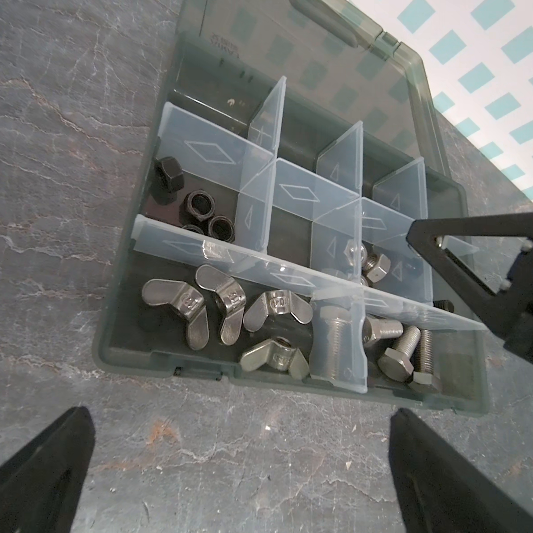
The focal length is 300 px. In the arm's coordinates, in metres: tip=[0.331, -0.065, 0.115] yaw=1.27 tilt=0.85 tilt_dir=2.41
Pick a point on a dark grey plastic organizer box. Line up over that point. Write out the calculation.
Dark grey plastic organizer box: at (295, 124)
Spot straight below the gripper: (159, 389)
Error right in the picture ~ 0.093 m
Error up in the picture ~ 0.192 m
Picture right, in the arm's axes = (cos(yaw), sin(yaw)) = (cos(1.27), sin(1.27)) = (0.296, 0.955)
Picture up, in the arm's axes = (-sin(yaw), cos(yaw)) = (-0.955, 0.296)
Move = error right * picture right + error up * picture up = 0.093 * (0.296, 0.955) + 0.192 * (-0.955, 0.296) = (-0.156, 0.146) m
New position = tip + move = (0.331, -0.065) + (-0.156, 0.146) = (0.175, 0.081) m
Distance to move = sqrt((-0.156)**2 + 0.146**2) = 0.214 m
Lined up before moving (within 0.02 m)? 0.214 >= 0.02, so no
